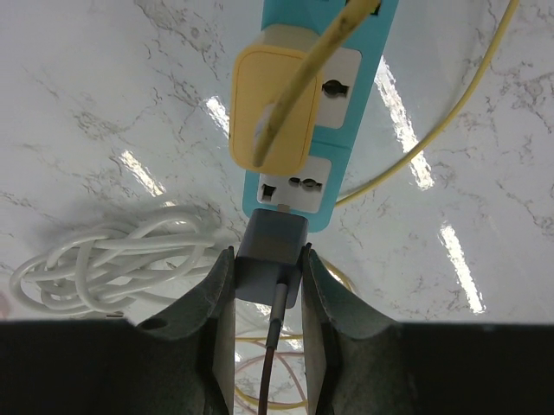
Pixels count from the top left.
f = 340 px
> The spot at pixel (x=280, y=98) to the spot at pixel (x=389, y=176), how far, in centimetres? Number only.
11.8
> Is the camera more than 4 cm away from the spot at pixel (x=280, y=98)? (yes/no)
yes
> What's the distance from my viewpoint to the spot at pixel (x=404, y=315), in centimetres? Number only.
26.9
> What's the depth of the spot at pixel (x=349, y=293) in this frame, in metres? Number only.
0.093
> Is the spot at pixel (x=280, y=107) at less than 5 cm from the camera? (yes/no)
no
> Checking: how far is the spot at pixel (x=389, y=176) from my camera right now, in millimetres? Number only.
195
